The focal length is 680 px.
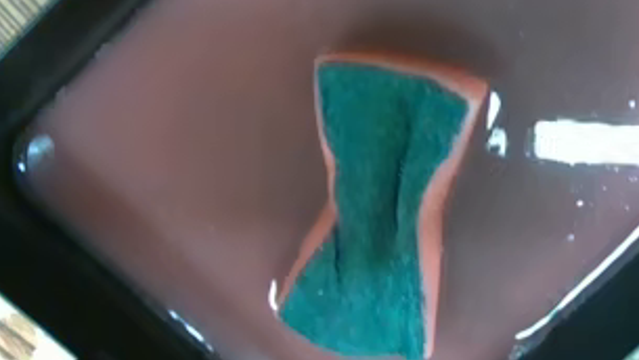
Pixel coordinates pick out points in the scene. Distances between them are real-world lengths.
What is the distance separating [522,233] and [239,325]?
0.340 ft

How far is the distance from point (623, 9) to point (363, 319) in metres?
0.130

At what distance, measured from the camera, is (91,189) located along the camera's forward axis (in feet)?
0.808

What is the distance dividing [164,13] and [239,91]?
0.034 m

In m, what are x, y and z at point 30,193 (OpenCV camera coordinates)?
(-0.093, 0.004, 0.248)

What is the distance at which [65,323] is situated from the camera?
226 mm

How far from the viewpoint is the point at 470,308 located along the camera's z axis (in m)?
0.236

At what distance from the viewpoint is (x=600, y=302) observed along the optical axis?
0.220m

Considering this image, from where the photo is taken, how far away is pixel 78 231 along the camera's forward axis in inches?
9.84

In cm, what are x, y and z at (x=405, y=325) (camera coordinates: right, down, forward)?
(2.7, 4.6, 21.4)

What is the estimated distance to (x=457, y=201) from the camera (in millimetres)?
228

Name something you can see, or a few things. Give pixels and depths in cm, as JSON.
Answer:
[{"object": "sponge", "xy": [378, 201], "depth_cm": 20.6}, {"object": "dark red tray", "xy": [103, 88], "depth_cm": 23.8}]

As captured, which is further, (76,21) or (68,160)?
(68,160)

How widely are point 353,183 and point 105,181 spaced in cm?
8.8

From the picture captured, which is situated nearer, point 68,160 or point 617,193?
point 617,193

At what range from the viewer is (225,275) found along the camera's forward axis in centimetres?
24.7

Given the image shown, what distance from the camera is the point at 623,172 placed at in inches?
8.51
